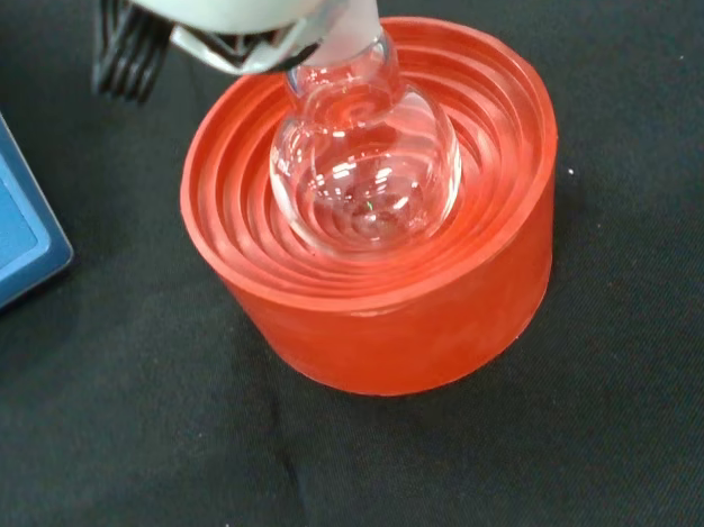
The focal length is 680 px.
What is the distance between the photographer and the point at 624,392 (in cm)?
17.3

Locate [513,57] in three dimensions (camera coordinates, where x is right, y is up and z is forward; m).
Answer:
(0.040, 0.052, 0.173)

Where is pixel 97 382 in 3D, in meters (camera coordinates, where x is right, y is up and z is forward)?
(-0.077, -0.036, 0.210)

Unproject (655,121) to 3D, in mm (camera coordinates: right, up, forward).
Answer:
(95, 44, 217)

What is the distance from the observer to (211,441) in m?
0.19

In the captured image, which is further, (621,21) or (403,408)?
(621,21)

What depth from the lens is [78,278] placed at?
0.23 meters

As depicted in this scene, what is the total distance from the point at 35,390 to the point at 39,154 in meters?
0.11

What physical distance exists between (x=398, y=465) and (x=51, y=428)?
10.5 centimetres

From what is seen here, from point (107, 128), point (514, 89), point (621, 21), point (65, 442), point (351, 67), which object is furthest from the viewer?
point (107, 128)

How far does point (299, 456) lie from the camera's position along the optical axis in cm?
18.3

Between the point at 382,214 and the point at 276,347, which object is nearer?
the point at 382,214

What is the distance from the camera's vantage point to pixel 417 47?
19.0 centimetres

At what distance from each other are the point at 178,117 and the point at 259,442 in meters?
0.14

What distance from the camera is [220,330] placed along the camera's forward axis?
21.0cm

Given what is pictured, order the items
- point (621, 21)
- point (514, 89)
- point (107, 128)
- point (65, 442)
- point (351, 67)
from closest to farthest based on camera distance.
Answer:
point (351, 67), point (514, 89), point (65, 442), point (621, 21), point (107, 128)

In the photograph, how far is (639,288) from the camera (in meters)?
0.19

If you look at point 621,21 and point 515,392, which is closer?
point 515,392

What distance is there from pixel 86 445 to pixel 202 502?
0.138ft

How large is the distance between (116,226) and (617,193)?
6.57 inches

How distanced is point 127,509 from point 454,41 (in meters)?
0.15

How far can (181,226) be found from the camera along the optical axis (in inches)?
9.35

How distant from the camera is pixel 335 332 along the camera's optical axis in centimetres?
15.4
